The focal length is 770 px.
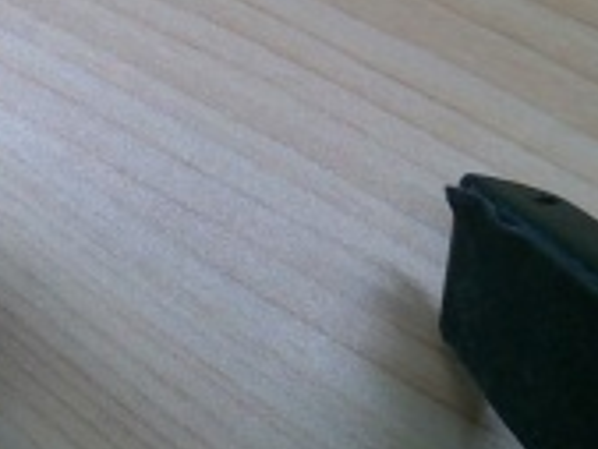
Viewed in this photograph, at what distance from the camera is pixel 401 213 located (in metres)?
0.121

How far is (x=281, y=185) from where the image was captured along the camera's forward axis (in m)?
0.119

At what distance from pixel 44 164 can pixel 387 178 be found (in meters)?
0.053

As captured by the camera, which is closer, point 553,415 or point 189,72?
point 553,415

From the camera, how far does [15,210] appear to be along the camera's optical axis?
0.108 meters

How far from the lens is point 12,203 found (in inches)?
4.27

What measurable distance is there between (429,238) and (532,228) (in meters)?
0.038

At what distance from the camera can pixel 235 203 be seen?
0.381 ft

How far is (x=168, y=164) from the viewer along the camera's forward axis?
0.383 feet

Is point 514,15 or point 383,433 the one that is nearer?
point 383,433

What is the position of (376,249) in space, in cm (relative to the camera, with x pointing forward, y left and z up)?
(11.7, -1.1, -0.3)

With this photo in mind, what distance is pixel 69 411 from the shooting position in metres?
0.097

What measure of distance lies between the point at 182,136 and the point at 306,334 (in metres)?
0.036

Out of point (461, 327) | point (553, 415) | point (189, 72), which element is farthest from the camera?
point (189, 72)

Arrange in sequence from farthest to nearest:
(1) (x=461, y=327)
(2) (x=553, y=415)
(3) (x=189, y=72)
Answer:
(3) (x=189, y=72) → (1) (x=461, y=327) → (2) (x=553, y=415)

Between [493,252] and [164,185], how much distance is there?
0.164 feet

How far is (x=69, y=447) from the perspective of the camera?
9.5 cm

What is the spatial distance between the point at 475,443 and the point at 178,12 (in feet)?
0.265

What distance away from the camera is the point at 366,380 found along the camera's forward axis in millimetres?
108

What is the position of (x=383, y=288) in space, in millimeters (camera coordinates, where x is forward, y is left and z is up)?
(115, -11, -9)

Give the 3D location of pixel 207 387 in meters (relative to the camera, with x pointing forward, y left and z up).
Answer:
(0.103, 0.012, -0.021)

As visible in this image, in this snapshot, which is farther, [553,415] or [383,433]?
[383,433]

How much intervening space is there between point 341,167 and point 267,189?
0.012 meters
